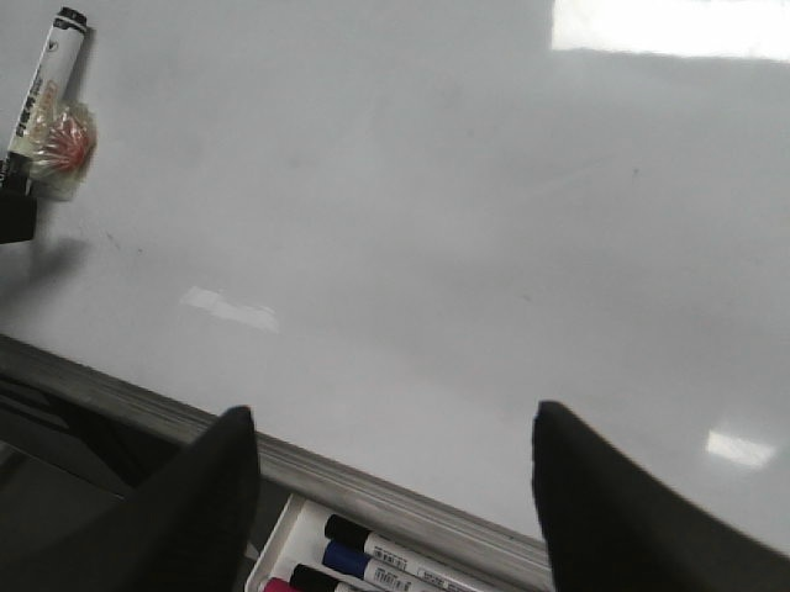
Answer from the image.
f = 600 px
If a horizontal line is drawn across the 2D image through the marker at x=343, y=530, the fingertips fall above it.
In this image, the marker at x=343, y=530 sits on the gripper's left.
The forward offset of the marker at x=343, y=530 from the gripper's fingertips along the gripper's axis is 0.228 metres.
